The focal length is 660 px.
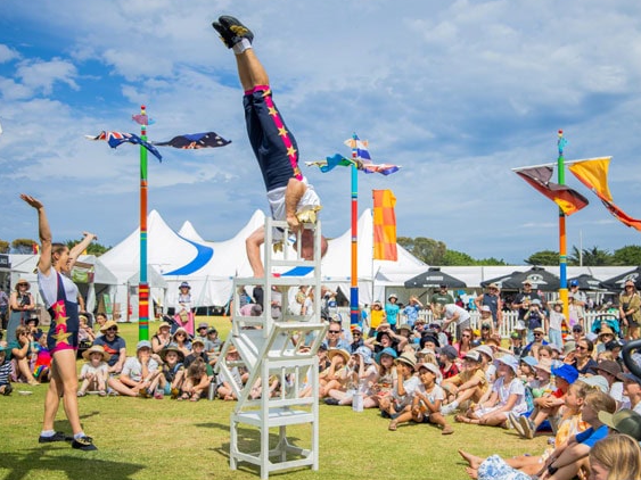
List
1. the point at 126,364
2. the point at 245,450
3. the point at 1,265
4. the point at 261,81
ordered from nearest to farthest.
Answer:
the point at 261,81 → the point at 245,450 → the point at 126,364 → the point at 1,265

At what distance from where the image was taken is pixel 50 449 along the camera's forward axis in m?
6.16

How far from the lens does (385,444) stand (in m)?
6.83

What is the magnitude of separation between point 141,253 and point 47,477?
828cm

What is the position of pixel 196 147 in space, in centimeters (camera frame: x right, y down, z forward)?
(-208, -155, 1099)

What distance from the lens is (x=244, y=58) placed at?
17.3 feet

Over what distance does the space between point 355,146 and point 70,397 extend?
428 inches

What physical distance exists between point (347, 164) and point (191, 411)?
314 inches

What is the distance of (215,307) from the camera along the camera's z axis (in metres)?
31.7

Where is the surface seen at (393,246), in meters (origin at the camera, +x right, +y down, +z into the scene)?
(2.15, 0.18, 19.37)

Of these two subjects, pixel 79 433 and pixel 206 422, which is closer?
pixel 79 433

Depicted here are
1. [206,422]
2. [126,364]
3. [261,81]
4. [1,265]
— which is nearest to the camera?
[261,81]

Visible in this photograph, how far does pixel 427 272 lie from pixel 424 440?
19062 mm

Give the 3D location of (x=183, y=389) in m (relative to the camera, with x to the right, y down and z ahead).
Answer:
(-2.10, 2.30, 10.08)

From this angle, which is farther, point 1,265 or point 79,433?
point 1,265

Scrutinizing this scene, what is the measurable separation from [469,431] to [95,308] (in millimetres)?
21946

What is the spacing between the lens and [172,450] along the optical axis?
6.34m

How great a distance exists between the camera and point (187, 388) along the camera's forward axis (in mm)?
10053

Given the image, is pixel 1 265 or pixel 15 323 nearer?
pixel 15 323

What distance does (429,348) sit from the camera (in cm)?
987

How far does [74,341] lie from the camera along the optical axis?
610 cm

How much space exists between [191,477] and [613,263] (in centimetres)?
6410

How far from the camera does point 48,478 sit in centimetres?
518
